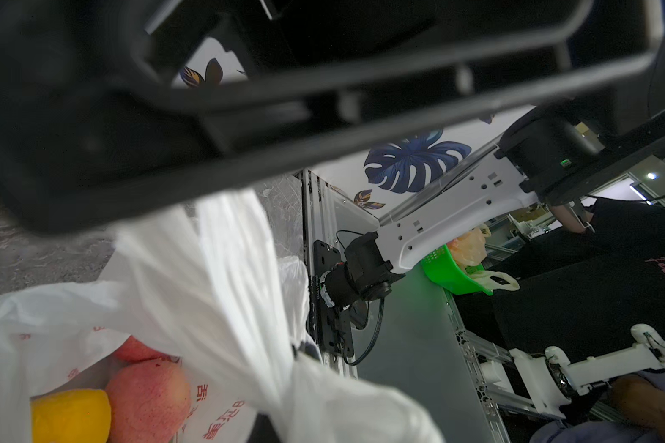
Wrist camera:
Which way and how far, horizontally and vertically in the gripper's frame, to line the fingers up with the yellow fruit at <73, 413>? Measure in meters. left 0.155 meters, down 0.122 meters
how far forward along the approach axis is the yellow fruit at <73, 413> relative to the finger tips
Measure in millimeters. 50 millimeters
